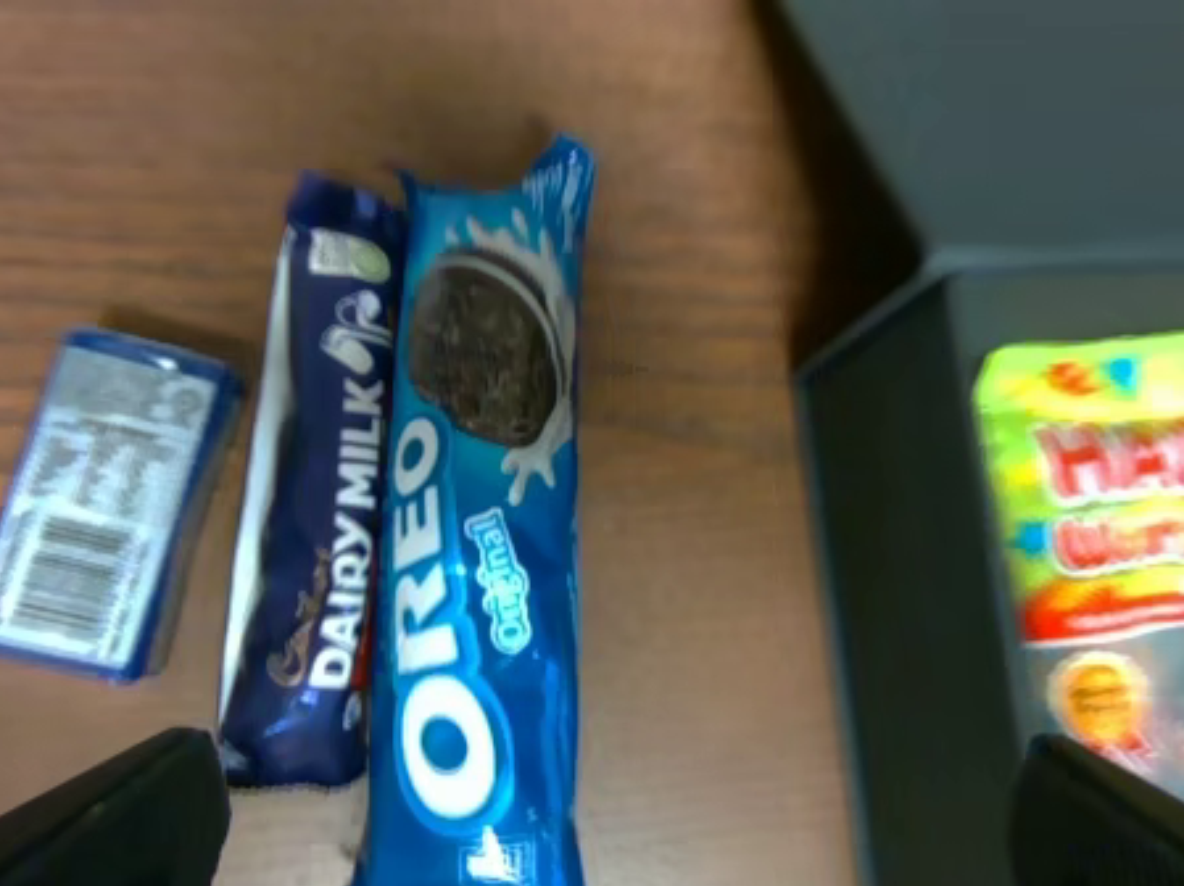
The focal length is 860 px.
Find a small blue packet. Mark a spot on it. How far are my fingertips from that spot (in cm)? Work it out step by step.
Where the fingertips would meet: pixel (602, 780), depth ~ 9.5 cm
Small blue packet: pixel (301, 589), depth ~ 19.7 cm
Ahead = object depth - fingertip depth = 19.7 - 9.5 = 10.2 cm
Right of the fingertips ~ -7.0 cm
Down from the fingertips ~ -0.8 cm
Straight-line distance = sqrt(ahead**2 + right**2 + down**2) = sqrt(10.2**2 + (-7.0)**2 + (-0.8)**2) = 12.4 cm
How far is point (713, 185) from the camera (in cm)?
25.8
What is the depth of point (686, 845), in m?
0.227
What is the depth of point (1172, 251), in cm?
18.4
